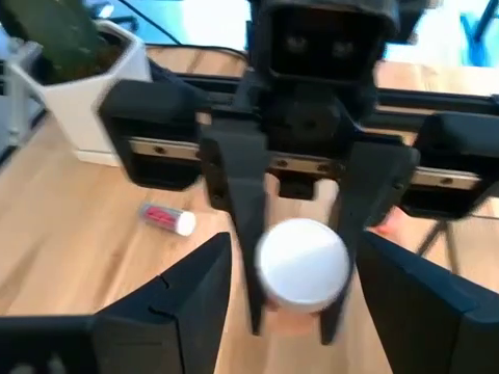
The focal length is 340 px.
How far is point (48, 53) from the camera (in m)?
0.351
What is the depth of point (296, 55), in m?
0.143
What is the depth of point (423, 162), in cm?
16.1
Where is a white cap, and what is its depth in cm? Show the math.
Position in the image: (304, 269)
Endpoints: (278, 225), (328, 304)
Apparent size = sqrt((328 - 278)**2 + (304 - 225)**2) = 93 px
Real size ~ 2.6 cm
Depth = focal length * real size / apparent size = 340 * 2.6 / 93 = 9.5 cm
